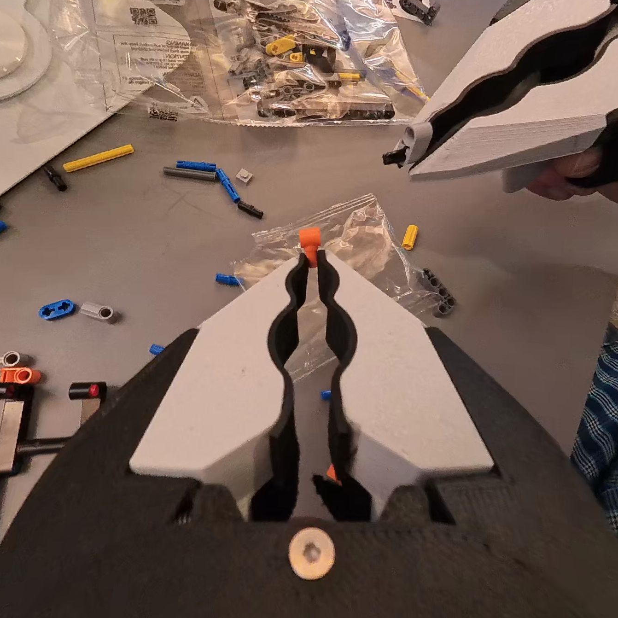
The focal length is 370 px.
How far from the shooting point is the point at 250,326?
0.096 m

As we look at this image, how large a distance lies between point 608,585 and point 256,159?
0.821ft

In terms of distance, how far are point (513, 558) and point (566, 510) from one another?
1.6 cm

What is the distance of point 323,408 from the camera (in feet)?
0.678

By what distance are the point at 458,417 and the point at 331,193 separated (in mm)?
204

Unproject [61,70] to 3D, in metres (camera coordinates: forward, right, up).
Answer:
(0.231, -0.156, 0.151)

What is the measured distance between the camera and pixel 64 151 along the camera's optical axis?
22.1cm

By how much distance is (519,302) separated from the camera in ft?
0.832

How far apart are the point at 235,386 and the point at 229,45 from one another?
0.922 feet

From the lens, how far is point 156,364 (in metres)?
0.085

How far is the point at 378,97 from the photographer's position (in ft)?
0.913

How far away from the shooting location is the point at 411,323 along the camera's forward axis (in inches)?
3.80

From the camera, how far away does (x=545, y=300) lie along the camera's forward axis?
0.258 metres

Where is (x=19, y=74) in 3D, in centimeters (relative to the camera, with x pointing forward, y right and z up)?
(22.0, -17.4, 14.2)

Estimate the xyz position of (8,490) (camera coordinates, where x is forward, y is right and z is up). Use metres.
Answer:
(0.169, -0.133, -0.080)

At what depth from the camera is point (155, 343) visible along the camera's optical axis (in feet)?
0.653
